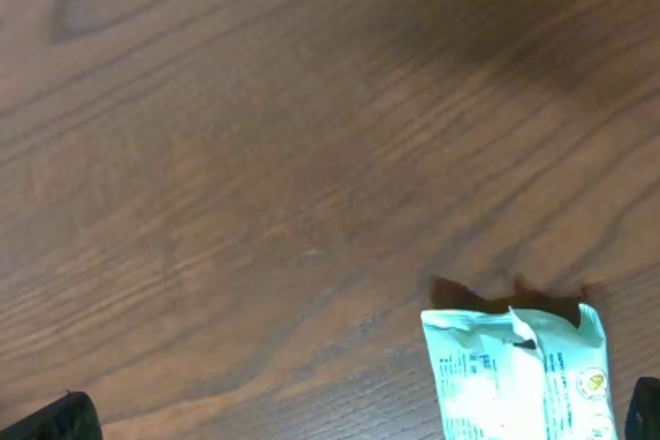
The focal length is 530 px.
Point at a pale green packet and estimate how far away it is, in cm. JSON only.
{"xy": [520, 366], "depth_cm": 21.8}
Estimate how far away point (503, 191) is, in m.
0.247
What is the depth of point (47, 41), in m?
0.323
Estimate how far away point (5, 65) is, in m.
0.332
